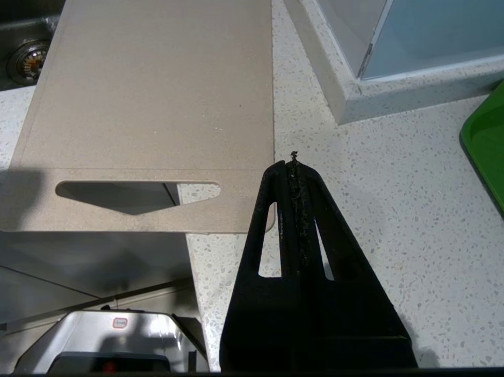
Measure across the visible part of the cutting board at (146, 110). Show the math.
Actual size ≈ 24.8 cm
Edges: (28, 110), (273, 112)
Size in the image = √((273 − 28)² + (112 − 110)²) = 245 px
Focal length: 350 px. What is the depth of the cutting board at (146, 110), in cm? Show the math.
Depth = focal length × actual size / size in the image = 350 × 24.8 / 245 = 35.4 cm
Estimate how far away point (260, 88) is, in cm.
35.1
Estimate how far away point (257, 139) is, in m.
0.328
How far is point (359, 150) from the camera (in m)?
0.326
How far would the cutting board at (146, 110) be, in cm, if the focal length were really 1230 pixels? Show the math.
Depth = focal length × actual size / size in the image = 1230 × 24.8 / 245 = 124.5 cm
